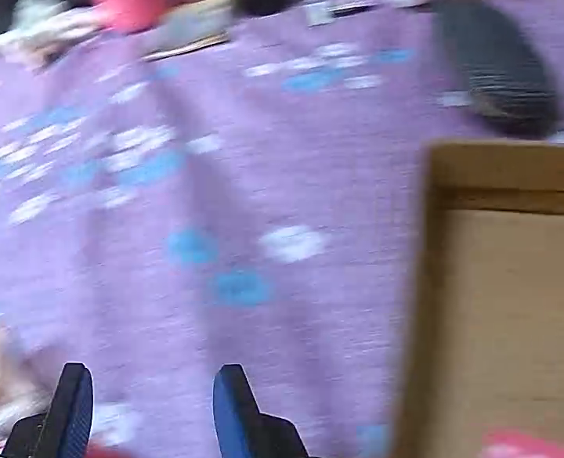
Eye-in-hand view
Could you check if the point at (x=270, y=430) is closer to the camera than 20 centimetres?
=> Yes
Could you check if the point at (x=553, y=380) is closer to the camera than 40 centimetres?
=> Yes
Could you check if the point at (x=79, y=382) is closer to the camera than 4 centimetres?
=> No
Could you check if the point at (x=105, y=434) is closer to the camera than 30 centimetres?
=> Yes
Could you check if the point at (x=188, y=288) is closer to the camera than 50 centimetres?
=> Yes
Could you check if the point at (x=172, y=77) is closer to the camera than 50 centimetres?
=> Yes
